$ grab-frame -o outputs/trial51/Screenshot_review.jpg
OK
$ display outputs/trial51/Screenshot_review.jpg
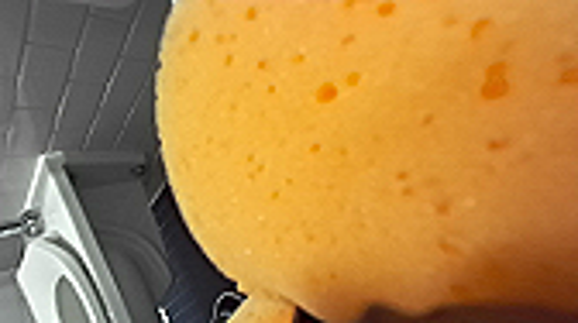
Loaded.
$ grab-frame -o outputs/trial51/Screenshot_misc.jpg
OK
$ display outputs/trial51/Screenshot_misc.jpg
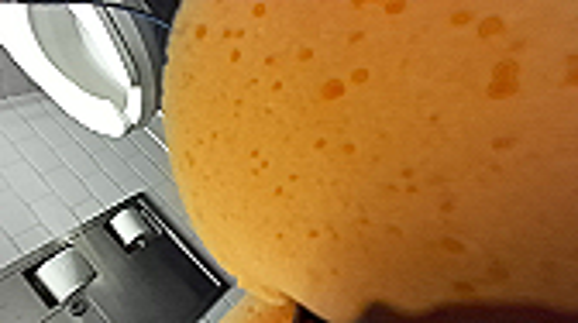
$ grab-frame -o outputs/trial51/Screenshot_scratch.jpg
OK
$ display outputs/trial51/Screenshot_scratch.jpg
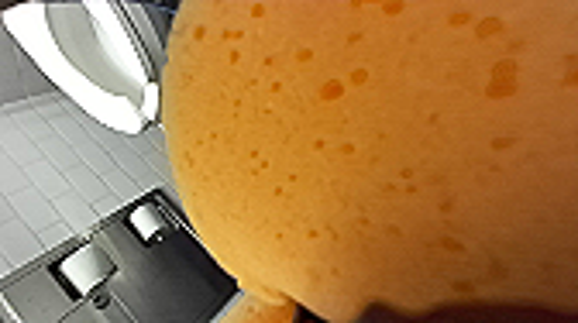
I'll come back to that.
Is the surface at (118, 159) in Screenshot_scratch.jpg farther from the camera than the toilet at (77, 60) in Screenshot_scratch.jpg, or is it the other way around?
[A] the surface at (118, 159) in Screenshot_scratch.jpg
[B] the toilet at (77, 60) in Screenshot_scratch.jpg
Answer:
A
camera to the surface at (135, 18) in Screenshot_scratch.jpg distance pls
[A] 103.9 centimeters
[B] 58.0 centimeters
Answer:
B
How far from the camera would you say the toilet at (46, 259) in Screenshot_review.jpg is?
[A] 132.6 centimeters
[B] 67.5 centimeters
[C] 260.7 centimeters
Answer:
B
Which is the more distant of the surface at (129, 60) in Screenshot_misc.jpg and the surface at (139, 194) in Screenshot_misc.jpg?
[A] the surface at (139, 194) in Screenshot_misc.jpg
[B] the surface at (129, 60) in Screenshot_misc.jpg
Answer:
A
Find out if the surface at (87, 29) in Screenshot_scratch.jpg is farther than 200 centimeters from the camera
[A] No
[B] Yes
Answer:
A
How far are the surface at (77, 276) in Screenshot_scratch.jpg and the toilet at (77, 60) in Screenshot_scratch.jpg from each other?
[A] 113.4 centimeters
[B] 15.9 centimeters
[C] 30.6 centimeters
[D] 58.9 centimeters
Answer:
D
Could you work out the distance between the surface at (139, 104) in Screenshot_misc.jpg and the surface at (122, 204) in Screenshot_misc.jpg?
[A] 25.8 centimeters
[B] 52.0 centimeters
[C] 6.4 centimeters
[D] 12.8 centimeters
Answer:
B
